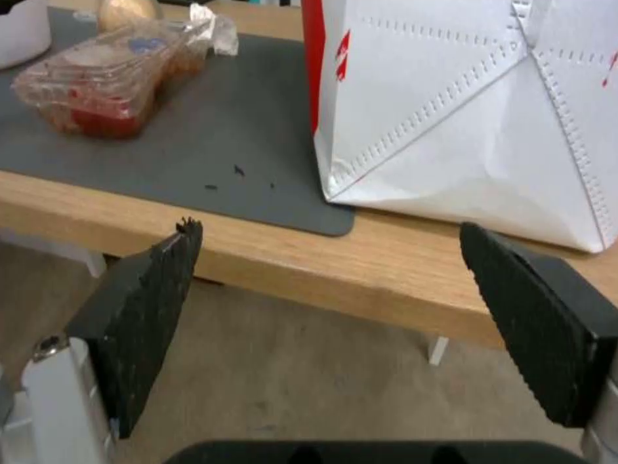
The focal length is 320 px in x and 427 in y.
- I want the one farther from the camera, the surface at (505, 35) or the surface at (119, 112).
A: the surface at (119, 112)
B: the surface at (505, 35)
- A
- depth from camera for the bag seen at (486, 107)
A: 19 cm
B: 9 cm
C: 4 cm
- A
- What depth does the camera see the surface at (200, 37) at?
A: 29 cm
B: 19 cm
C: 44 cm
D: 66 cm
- C
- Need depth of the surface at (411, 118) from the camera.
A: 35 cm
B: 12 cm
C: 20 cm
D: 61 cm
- C
